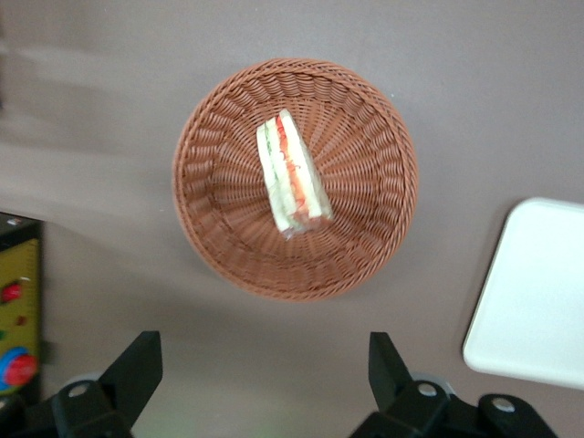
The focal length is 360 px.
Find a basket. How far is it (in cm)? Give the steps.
Location: (365, 246)
Opposite edges: (172, 179), (417, 179)
Apparent span = 417 - 172 = 245 px
True span ~ 29.0 cm
Depth = focal length * true span / apparent span = 360 * 29.0 / 245 = 42.6 cm
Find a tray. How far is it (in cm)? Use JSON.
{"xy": [534, 306], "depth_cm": 50.4}
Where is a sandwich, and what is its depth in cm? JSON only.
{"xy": [290, 177], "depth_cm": 36.9}
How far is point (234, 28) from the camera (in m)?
0.43
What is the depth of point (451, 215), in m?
0.48
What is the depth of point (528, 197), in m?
0.47
